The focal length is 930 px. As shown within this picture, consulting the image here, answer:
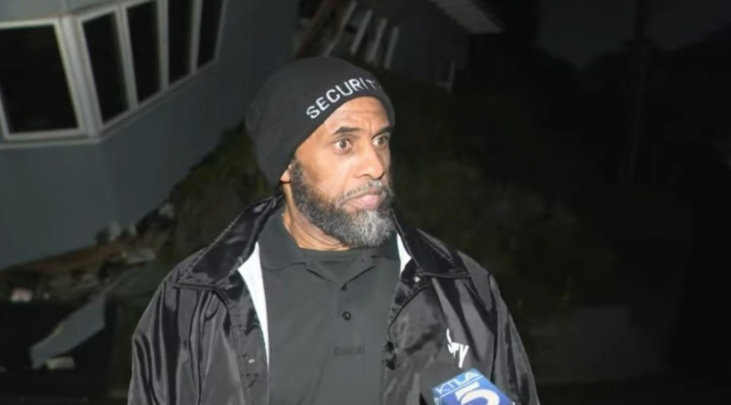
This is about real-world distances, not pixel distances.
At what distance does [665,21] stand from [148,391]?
1.63 m

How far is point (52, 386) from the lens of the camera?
8.30 ft

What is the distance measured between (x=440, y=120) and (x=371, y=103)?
907 millimetres

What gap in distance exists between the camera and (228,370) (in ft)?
5.18

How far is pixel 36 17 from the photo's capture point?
2.31 metres

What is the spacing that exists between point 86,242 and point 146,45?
0.55 metres

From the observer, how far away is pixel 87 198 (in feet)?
8.00

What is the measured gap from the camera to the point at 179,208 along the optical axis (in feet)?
8.20

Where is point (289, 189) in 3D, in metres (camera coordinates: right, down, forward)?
(-0.14, -0.02, 1.72)

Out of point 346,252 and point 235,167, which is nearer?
point 346,252

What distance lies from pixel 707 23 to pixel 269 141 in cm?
137

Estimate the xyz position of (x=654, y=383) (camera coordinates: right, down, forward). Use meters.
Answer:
(0.80, 0.50, 2.57)

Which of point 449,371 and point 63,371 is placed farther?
point 63,371

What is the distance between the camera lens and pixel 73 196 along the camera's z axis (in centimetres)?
243

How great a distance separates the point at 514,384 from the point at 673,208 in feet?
3.43

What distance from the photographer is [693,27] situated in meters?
2.42

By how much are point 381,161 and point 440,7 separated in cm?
98

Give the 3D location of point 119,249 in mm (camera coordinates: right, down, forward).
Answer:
(-662, 126, 2490)

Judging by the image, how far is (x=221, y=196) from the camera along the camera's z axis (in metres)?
2.51

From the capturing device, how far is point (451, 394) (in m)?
1.38
